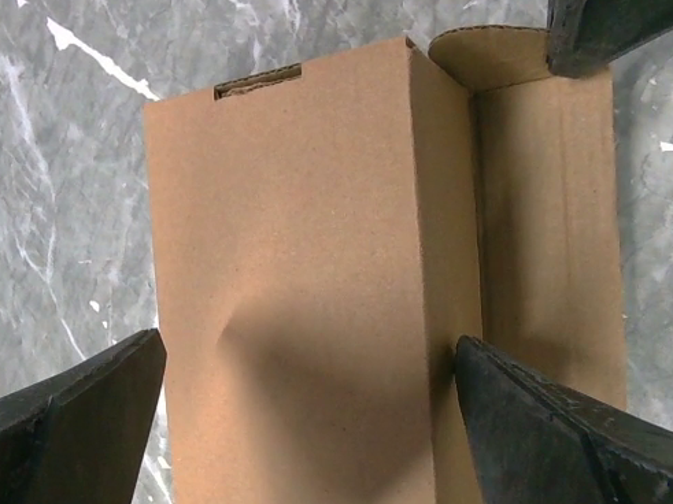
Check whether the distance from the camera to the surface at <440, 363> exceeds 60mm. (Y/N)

Y.

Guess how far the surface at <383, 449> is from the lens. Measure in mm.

Approximately 139mm.

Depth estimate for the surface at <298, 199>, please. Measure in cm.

Approximately 15.0cm.

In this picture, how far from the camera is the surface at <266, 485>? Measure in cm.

Approximately 15.2cm.

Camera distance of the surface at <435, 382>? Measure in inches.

Approximately 5.5in.

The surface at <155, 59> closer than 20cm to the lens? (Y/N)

N.

